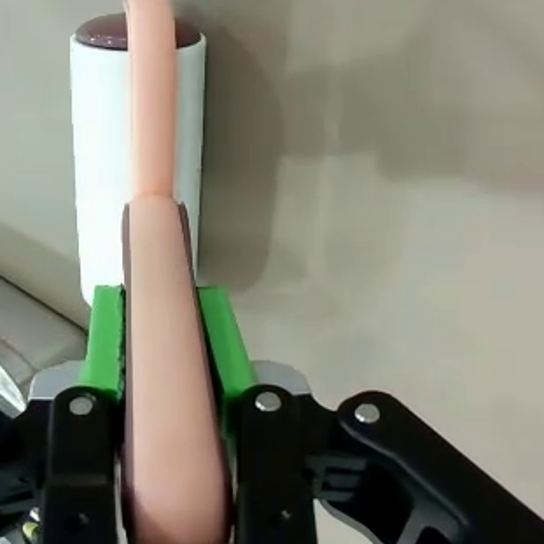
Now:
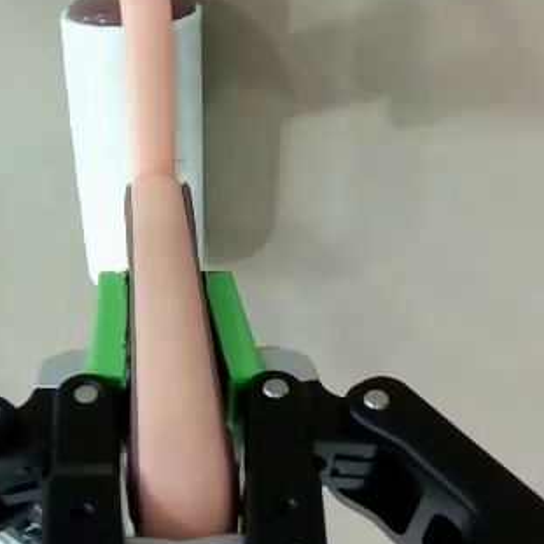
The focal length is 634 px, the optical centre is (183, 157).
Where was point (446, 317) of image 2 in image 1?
out of view
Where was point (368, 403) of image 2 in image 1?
on the gripper
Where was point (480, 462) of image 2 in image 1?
on the gripper
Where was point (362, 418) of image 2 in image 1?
on the gripper
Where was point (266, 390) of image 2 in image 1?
on the gripper
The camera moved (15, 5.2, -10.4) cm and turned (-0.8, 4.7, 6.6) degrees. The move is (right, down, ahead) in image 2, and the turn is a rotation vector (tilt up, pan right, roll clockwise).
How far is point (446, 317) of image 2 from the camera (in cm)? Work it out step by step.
Match in image 1: out of view, so can't triangulate
Depth by eye ≈ 20.4 cm
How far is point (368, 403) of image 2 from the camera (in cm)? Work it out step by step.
Match in image 1: it moves with the camera, so can't triangulate
Depth by eye ≈ 10.1 cm
